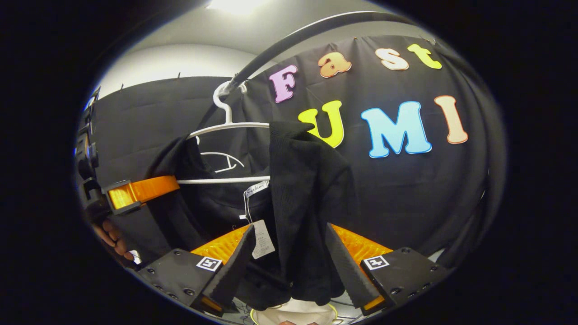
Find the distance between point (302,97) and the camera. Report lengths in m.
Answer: 0.857m
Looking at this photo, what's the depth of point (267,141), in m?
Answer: 1.019m
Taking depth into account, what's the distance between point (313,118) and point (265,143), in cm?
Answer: 40.2cm
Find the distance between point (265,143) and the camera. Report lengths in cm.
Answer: 103.2cm
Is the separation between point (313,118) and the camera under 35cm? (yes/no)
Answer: no
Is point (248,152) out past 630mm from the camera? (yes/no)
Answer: yes
